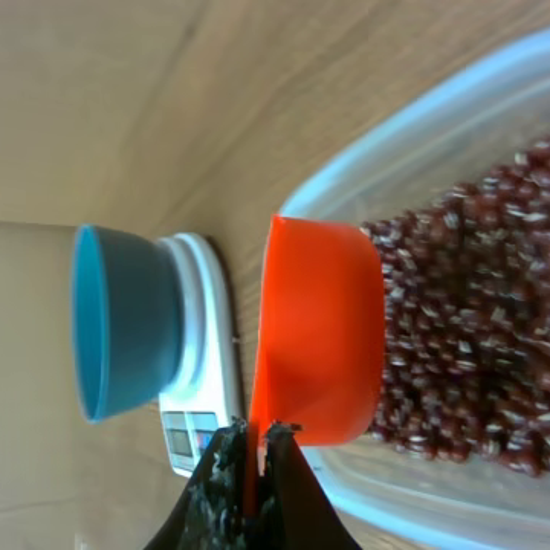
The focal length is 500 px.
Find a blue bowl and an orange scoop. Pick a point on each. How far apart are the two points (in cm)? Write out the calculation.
Blue bowl: pixel (126, 283), depth ≈ 36.4 cm
Orange scoop: pixel (323, 341), depth ≈ 11.4 cm
Difference across the image ≈ 11.6 cm
Depth difference = 36.4 - 11.4 = 25.0 cm
Distance = √(difference across the image² + depth difference²) = √(11.6² + 25.0²) = 27.6 cm
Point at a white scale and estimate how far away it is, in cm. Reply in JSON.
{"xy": [200, 407], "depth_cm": 40.9}
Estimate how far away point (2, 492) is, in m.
1.054
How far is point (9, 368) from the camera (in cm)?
109.4
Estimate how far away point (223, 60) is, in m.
0.434
